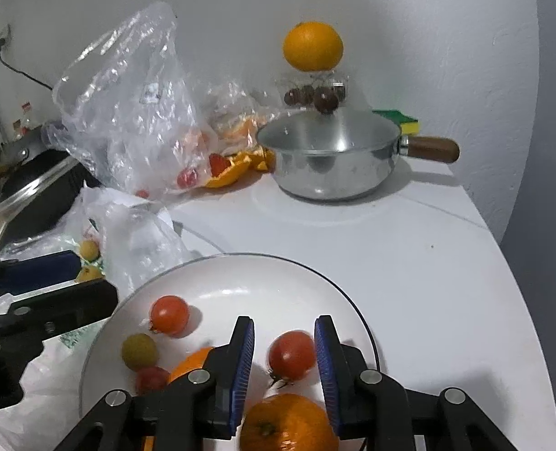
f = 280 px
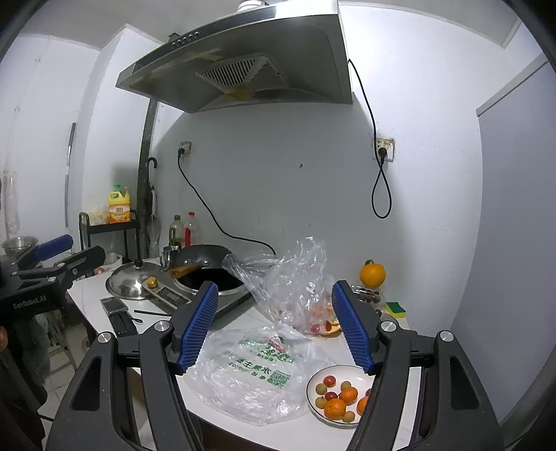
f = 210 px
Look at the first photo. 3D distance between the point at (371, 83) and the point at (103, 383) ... 60.1 centimeters.
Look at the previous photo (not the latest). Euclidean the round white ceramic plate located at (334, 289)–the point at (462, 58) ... 56.1 centimeters.
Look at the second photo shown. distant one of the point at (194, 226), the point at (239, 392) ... The point at (194, 226).
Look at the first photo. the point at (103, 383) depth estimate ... 13.3 centimeters.
